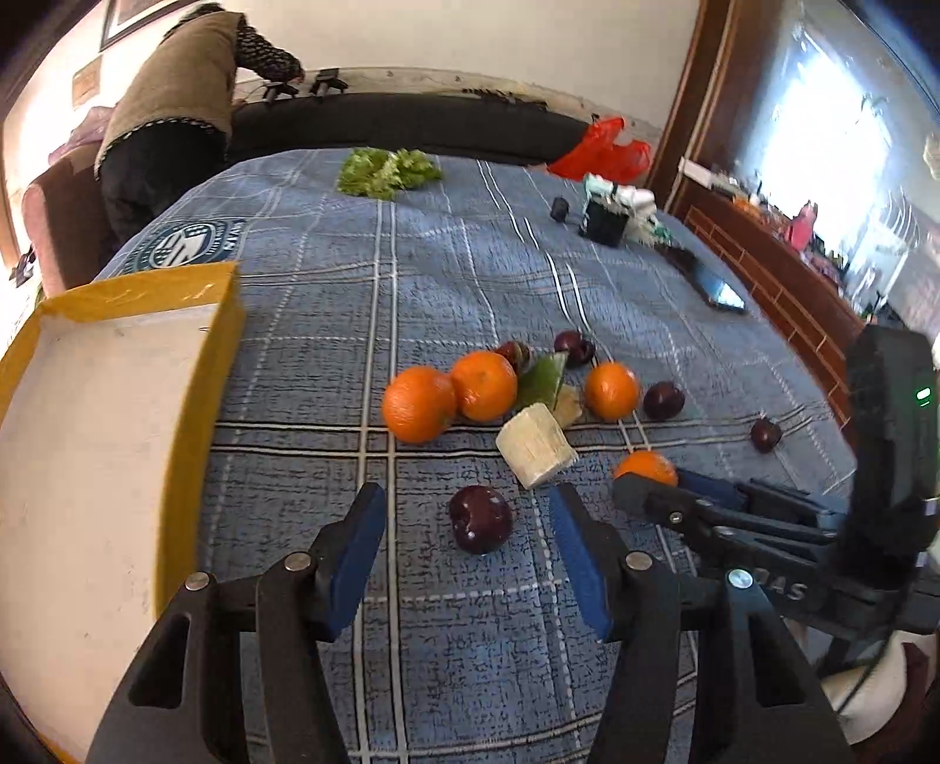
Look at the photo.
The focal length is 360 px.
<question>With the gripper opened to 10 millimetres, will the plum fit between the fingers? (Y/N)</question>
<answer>N.</answer>
